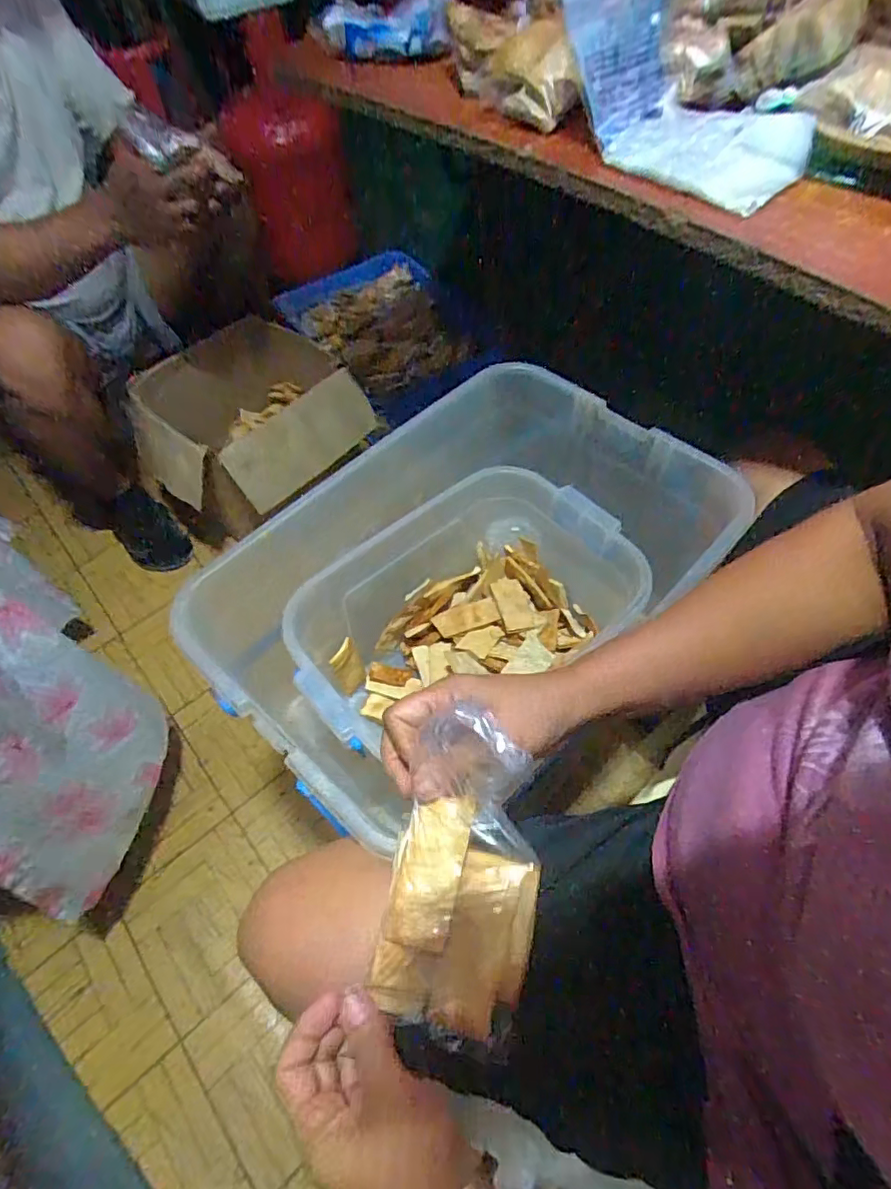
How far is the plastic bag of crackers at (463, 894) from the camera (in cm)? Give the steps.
Endpoints: (483, 710), (420, 1027)
True span ≈ 18.0 cm
Span in pixels = √((483 − 420)² + (1027 − 710)²) = 323 px
Focal length ≈ 570 px
Distance = focal length × true span ÷ span in pixels = 570 × 18.0 ÷ 323 = 31.8 cm
